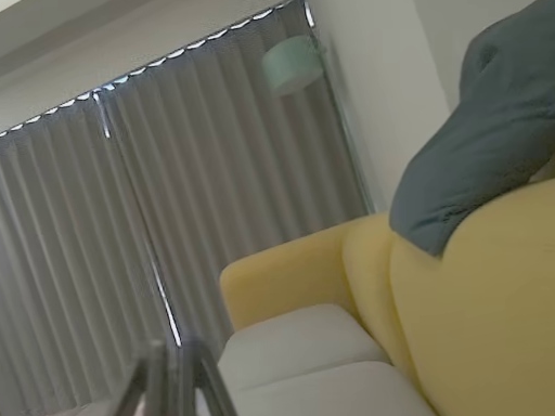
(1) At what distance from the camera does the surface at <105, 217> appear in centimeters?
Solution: about 366 centimetres
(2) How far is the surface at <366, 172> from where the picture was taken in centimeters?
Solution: about 338 centimetres
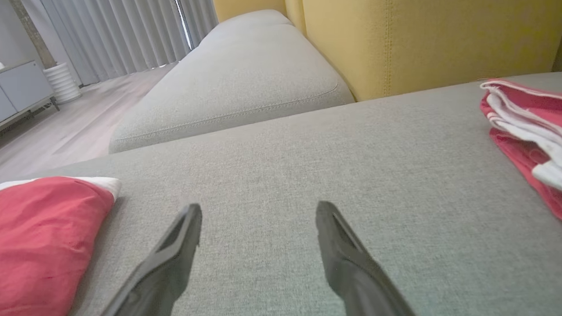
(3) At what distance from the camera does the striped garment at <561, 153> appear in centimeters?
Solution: about 18 centimetres
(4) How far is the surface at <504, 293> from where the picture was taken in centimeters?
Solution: about 14 centimetres
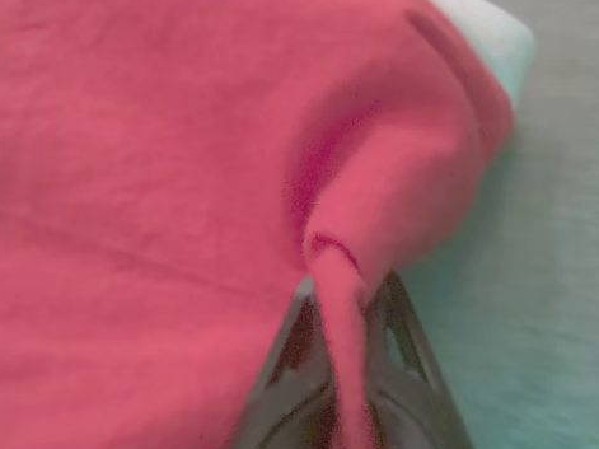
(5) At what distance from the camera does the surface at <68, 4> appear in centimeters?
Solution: about 14 centimetres
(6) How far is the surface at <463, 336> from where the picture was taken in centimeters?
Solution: about 11 centimetres
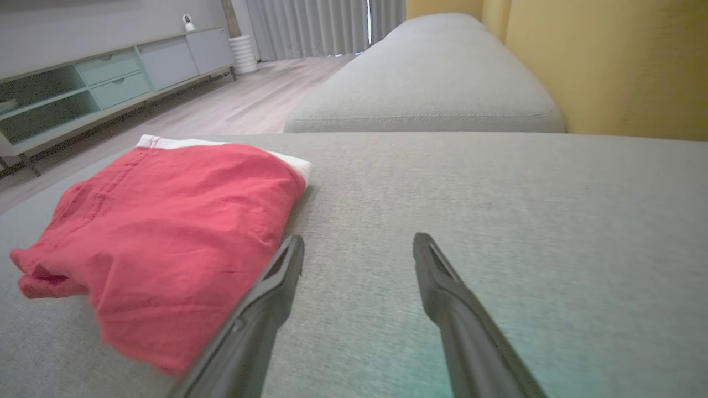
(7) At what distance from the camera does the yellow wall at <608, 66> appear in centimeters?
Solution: about 38 centimetres
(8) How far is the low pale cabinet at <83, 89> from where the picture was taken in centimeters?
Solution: about 162 centimetres
